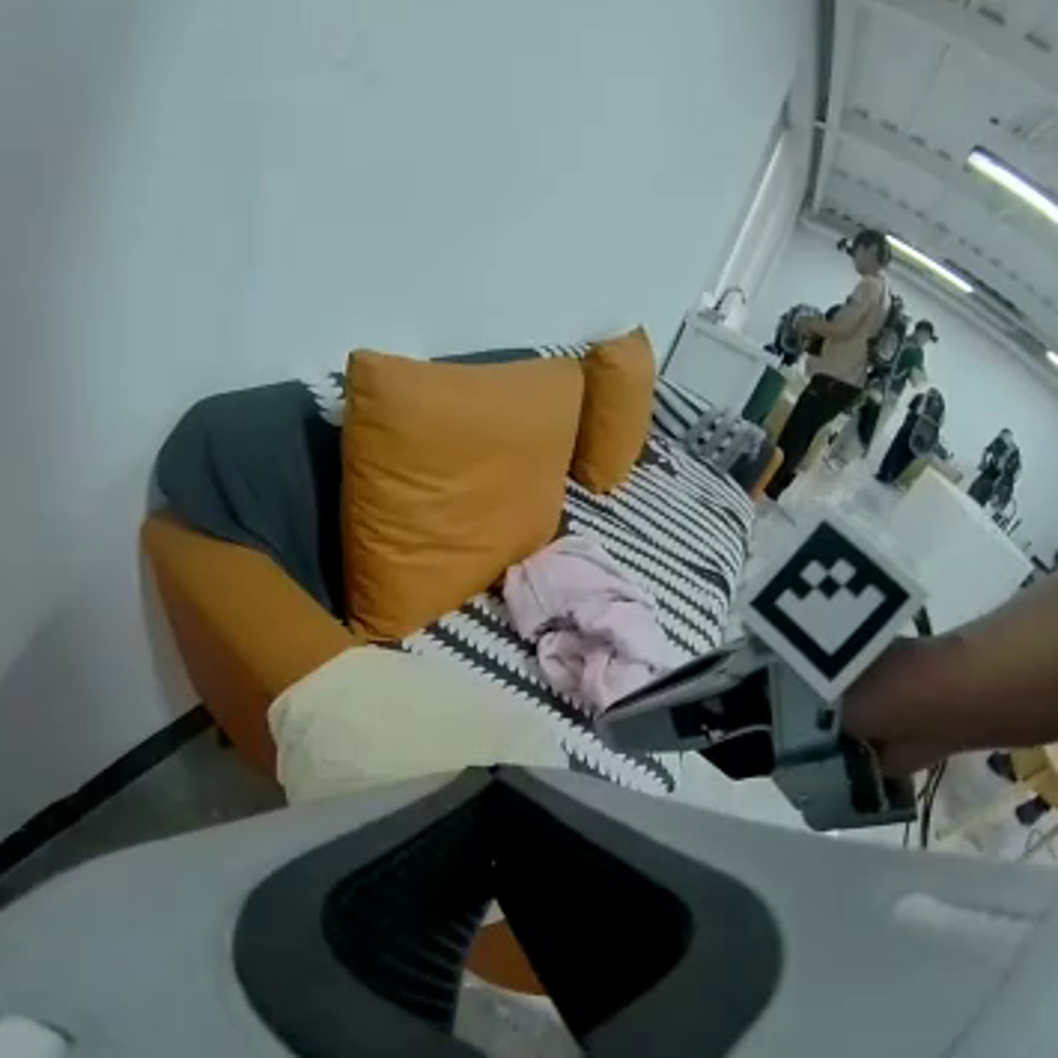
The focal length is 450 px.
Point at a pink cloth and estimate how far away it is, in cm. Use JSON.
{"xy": [582, 615], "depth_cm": 60.2}
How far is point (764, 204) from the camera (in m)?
2.884
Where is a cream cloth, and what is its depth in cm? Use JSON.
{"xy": [403, 722], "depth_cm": 32.4}
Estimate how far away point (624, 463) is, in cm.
115.9
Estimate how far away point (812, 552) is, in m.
0.176
